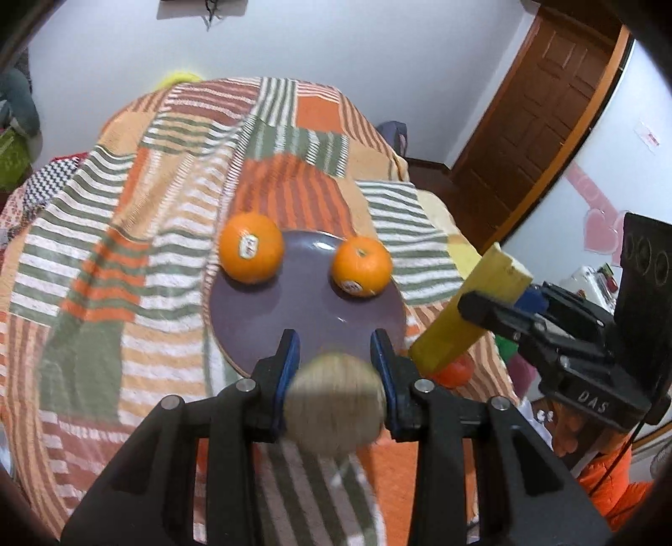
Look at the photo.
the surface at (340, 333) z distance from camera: 0.242 m
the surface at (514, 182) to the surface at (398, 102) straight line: 1.016 m
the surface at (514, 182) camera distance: 1.496 m
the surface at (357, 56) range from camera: 1.031 m
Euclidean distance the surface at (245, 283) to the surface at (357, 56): 1.428 m
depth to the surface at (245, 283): 0.229 m
